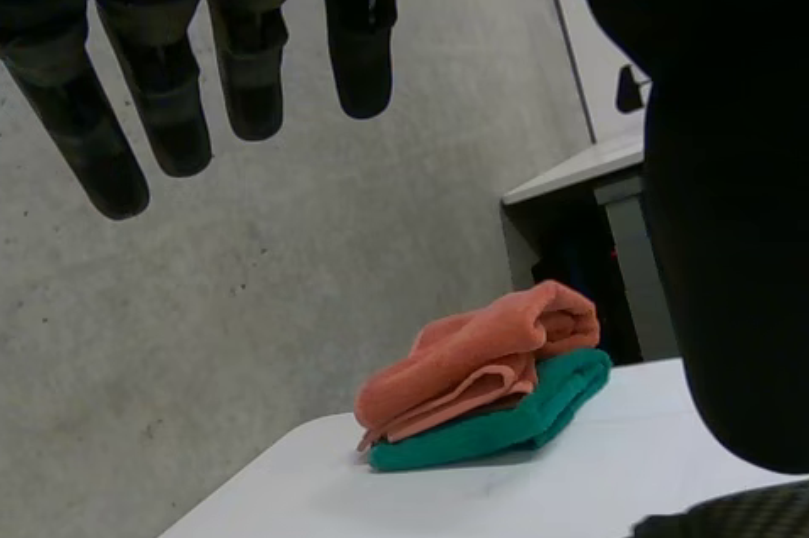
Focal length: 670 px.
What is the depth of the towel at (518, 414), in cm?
67.3
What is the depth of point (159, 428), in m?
0.76
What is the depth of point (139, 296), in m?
0.77
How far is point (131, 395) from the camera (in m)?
0.74
